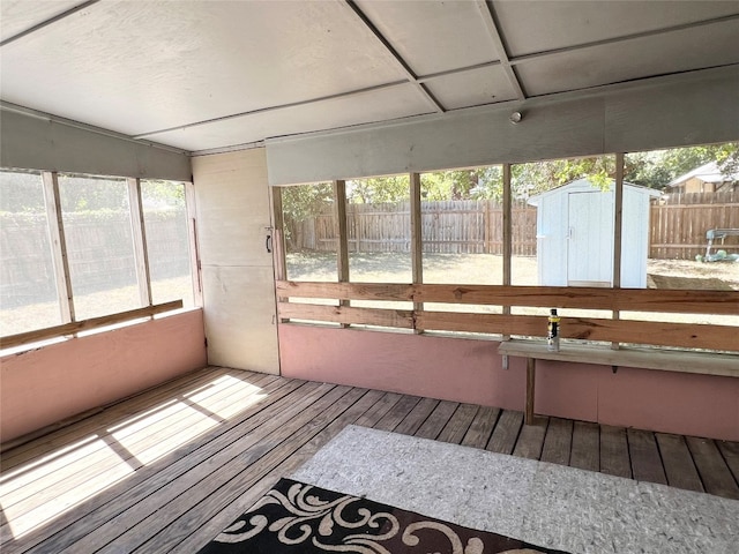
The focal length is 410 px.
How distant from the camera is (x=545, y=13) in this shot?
1.80 meters

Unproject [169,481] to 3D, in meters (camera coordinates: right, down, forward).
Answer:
(-1.22, 1.24, 2.47)

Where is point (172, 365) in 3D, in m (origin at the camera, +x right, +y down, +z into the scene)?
(-2.05, 0.92, 4.24)

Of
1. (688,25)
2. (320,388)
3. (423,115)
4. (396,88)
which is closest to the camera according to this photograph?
(688,25)

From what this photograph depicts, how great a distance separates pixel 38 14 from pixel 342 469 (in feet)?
8.95

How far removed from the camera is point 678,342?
8.98ft

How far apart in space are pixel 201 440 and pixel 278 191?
92.8 inches

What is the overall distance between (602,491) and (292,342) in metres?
2.85

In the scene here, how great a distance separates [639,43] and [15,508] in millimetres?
4203

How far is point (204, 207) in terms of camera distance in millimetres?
4430

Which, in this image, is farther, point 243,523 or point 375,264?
point 375,264

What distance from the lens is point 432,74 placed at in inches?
97.7

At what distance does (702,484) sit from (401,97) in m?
2.96

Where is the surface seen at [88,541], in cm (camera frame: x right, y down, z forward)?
(-138, 130, 200)

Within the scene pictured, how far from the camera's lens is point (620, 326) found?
2875 millimetres

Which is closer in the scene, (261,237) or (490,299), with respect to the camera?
(490,299)

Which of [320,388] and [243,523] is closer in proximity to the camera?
[243,523]

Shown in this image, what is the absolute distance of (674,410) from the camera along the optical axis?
9.11 feet

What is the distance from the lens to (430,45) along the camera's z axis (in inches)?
82.7

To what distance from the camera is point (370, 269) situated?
3799mm

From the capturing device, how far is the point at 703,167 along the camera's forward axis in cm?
266

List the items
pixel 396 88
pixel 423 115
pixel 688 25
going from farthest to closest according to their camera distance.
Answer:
pixel 423 115, pixel 396 88, pixel 688 25

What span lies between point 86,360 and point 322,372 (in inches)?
80.5
